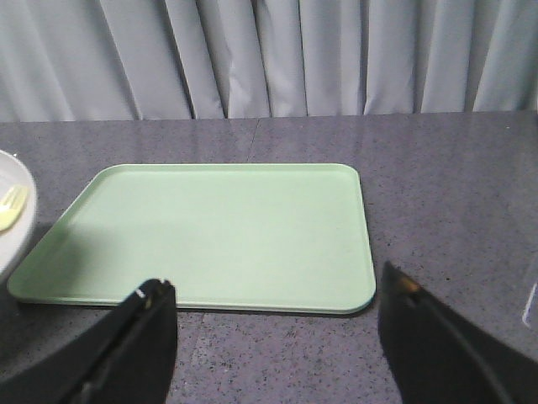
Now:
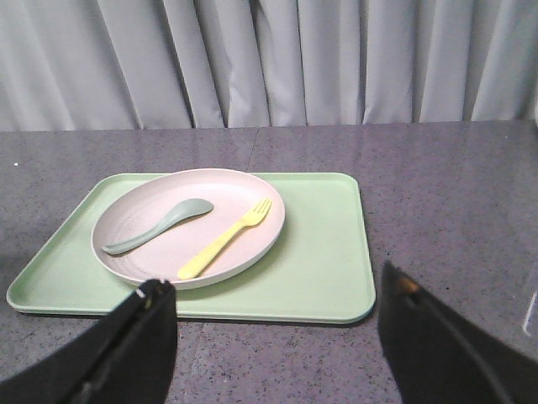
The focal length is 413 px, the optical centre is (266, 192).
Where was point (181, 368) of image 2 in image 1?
[182, 358]
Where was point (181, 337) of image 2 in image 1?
[182, 327]
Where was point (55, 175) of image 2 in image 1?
[54, 166]
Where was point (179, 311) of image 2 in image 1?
[179, 302]
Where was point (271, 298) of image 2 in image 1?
[272, 288]
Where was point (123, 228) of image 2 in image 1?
[123, 218]
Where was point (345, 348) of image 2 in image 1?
[345, 338]
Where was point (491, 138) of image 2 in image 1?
[493, 128]
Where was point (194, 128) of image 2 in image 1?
[194, 119]
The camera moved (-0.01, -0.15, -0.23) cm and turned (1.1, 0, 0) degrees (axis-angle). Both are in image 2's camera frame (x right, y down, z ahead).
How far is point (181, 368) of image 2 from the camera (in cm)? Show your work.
In image 1: (182, 358)
Lens distortion: small
Corrected for the turn = (182, 358) rotated by (-1.1, 0, 0) degrees = (181, 367)
Disparity in y = 367 − 368 = -1 px, too small to triangulate
Estimated depth ≈ 35.9 cm
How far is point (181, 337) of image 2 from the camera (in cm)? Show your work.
In image 1: (182, 327)
Lens distortion: small
Corrected for the turn = (182, 327) rotated by (-1.1, 0, 0) degrees = (181, 336)
Disparity in y = 336 − 337 = -1 px, too small to triangulate
Estimated depth ≈ 38.6 cm
